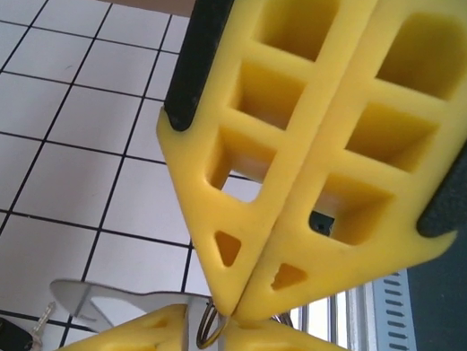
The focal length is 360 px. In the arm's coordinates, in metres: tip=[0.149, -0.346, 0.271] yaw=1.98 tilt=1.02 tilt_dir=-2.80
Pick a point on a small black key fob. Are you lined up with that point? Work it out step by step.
Small black key fob: at (0, 332)
Spot straight below the gripper: (202, 322)
Error right in the picture ~ -0.156 m
Error up in the picture ~ 0.042 m (as if seen from straight overhead; perspective puts the point's pixel below the landing spot)
Picture right, in the arm's axes = (cos(yaw), sin(yaw)) = (cos(1.98), sin(1.98)) = (-0.398, 0.917)
Picture up, in the arm's axes = (-sin(yaw), cos(yaw)) = (-0.917, -0.398)
Move = error right * picture right + error up * picture up = -0.156 * (-0.398, 0.917) + 0.042 * (-0.917, -0.398) = (0.024, -0.160) m
Target = tip + move = (0.149, -0.346) + (0.024, -0.160) = (0.173, -0.506) m
Length of the move = sqrt(0.024**2 + (-0.160)**2) = 0.162 m
Lined up (within 0.02 m)? 0.162 >= 0.02, so no
